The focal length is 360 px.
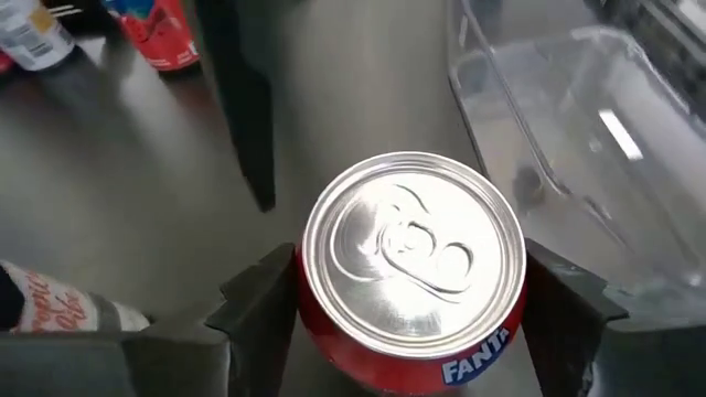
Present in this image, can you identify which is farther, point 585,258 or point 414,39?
point 414,39

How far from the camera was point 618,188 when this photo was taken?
220mm

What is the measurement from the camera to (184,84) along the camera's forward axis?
0.334 metres

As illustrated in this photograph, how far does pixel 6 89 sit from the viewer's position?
367 mm

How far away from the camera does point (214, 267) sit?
23.1 cm

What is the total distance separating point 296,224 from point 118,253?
127 millimetres

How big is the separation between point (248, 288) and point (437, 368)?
0.045 m

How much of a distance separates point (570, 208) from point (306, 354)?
179 mm

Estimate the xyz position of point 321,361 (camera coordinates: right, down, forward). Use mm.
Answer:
(-20, 88, 193)

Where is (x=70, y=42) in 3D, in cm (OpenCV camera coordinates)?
(-30.8, -16.8, 37.8)

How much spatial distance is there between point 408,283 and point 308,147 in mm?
206

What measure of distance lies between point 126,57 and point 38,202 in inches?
6.90

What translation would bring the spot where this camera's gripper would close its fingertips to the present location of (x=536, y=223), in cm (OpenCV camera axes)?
(9.8, -0.4, 10.6)

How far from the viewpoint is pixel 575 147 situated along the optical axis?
0.784 ft

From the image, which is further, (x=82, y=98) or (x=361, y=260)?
(x=82, y=98)

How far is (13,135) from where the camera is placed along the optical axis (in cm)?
32.8

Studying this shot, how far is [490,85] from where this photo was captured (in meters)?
0.280

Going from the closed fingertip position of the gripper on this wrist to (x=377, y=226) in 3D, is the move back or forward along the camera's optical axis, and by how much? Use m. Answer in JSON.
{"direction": "back", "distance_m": 0.018}

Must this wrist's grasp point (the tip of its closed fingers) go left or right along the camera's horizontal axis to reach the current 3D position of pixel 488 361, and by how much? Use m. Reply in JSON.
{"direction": "right", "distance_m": 0.020}

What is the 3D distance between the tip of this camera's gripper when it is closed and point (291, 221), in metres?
0.143

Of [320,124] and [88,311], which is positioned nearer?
[88,311]

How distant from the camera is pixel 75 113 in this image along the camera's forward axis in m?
0.334

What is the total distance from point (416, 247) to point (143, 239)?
232 mm

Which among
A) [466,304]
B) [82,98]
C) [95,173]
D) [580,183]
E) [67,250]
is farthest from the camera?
[82,98]

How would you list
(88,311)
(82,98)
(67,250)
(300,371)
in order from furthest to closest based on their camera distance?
(82,98) > (67,250) > (300,371) > (88,311)

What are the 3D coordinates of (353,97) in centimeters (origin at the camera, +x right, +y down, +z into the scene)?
(-0.3, -8.5, 29.5)

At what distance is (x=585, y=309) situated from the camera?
0.068 m
